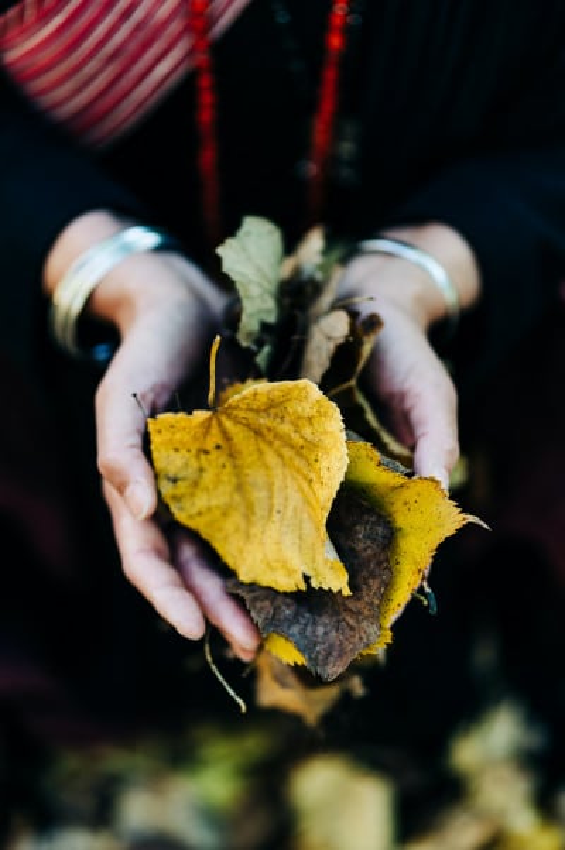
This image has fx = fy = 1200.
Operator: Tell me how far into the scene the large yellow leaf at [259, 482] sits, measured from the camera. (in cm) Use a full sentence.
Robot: The large yellow leaf at [259, 482] sits 43 cm from the camera.
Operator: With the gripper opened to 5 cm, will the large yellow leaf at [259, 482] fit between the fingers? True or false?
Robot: false
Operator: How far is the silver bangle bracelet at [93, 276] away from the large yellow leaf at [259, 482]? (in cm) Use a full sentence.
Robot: The silver bangle bracelet at [93, 276] and the large yellow leaf at [259, 482] sit about 13 cm from each other.
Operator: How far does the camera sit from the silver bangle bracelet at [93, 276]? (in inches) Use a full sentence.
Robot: Relative to the camera, the silver bangle bracelet at [93, 276] sits at a depth of 20 in.
